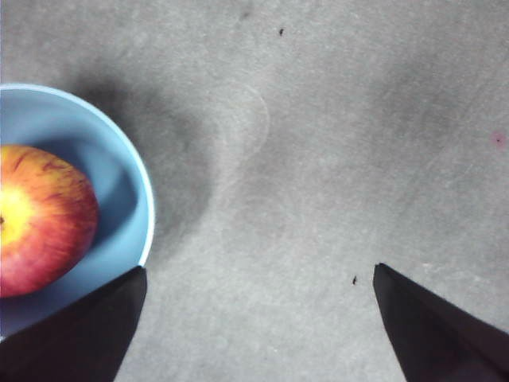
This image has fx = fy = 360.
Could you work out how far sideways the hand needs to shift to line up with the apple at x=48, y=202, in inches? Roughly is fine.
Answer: 4 in to the left
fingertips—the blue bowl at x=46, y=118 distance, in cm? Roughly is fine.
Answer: ~16 cm
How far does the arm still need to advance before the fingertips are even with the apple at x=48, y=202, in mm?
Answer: ~44 mm
